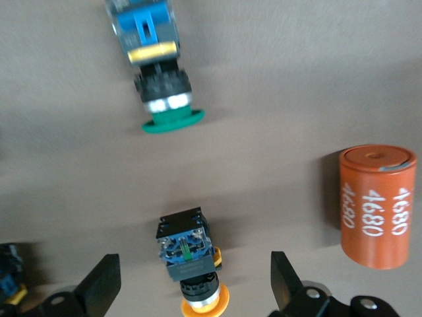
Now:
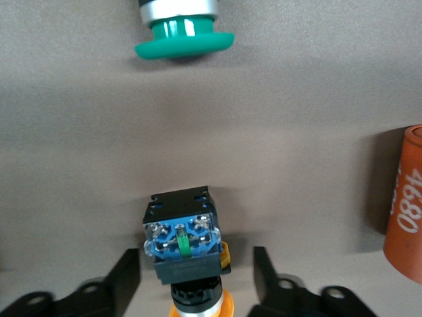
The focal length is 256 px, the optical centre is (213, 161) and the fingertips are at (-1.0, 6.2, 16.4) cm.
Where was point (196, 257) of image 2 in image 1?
[196, 259]
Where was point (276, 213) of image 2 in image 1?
[254, 221]
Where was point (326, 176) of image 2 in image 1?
[288, 190]
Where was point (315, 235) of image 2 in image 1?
[288, 235]
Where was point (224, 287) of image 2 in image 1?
[220, 280]
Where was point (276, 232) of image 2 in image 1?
[257, 235]
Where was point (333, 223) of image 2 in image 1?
[300, 225]
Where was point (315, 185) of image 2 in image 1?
[281, 198]
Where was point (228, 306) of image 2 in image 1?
[225, 294]
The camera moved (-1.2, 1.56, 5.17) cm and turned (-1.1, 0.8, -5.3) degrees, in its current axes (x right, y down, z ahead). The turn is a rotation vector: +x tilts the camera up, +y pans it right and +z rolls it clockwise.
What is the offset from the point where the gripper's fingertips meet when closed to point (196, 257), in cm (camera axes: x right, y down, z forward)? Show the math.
Match in image 1: (196, 259)
Lens distortion: small
Corrected for the turn = (196, 259) rotated by (1.1, -0.8, 5.3) degrees = (184, 251)
Parallax in x = 184 − 196 = -12 px
Pixels from centre = 184 − 213 = -29 px
Depth = (focal length × move right − pixels from centre × move ahead) ÷ parallax = (256 × (-1.2) − (-29) × 5.17) ÷ (-12) = (-307.2 − (-149.93)) ÷ (-12) = -157.27 ÷ (-12) = 13.1 cm
Right of the camera = (x − centre x) × depth ÷ focal length = (196 − 213) × 13.1 ÷ 256 = -0.9 cm
Down from the camera = (y − centre y) × depth ÷ focal length = (257 − 161) × 13.1 ÷ 256 = 4.9 cm
From the fingertips = (right, down, depth) − fingertips = (-0.9, 4.9, 13.1) − (-1.0, 6.2, 16.4) = (0.1, -1.3, -3.3) cm
Between the fingers? maybe
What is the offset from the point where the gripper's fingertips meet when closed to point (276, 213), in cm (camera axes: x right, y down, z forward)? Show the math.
Match in image 1: (254, 221)
Lens distortion: small
Corrected for the turn = (254, 221) rotated by (1.1, -0.8, 5.3) degrees = (245, 219)
Parallax in x = 245 − 276 = -31 px
Pixels from centre = 245 − 213 = 32 px
Depth = (focal length × move right − pixels from centre × move ahead) ÷ parallax = (256 × (-1.2) − 32 × 5.17) ÷ (-31) = (-307.2 − 165.44) ÷ (-31) = -472.64 ÷ (-31) = 15.2 cm
Right of the camera = (x − centre x) × depth ÷ focal length = (276 − 213) × 15.2 ÷ 256 = 3.7 cm
Down from the camera = (y − centre y) × depth ÷ focal length = (213 − 161) × 15.2 ÷ 256 = 3.1 cm
From the fingertips = (right, down, depth) − fingertips = (3.7, 3.1, 15.2) − (-1.0, 6.2, 16.4) = (4.7, -3.1, -1.2) cm
Between the fingers? no
